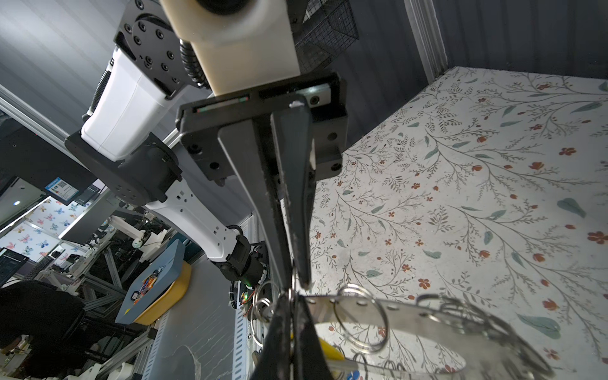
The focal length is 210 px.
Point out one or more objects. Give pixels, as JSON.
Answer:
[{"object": "yellow tag", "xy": [330, 350]}]

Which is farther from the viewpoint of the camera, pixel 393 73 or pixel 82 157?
pixel 393 73

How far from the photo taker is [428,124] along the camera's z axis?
553 mm

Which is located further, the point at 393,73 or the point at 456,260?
the point at 393,73

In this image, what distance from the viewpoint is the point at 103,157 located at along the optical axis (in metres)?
0.313

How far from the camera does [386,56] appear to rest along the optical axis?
0.677m

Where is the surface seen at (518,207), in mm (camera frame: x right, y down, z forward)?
(345, 32, 326)

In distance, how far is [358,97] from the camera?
0.718m

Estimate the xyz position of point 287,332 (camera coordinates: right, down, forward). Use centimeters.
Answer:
(-0.2, 4.5, 7.0)

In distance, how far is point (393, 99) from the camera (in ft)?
2.439

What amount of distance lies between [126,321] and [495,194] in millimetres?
1073

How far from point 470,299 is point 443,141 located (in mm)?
327

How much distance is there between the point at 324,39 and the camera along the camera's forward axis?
58.4 cm

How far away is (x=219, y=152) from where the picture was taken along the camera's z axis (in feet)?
0.429

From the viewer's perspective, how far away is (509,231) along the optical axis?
31.4 cm

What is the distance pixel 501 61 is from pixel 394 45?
27.2 centimetres

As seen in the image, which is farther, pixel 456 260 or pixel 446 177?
pixel 446 177

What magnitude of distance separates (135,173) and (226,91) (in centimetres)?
30.3
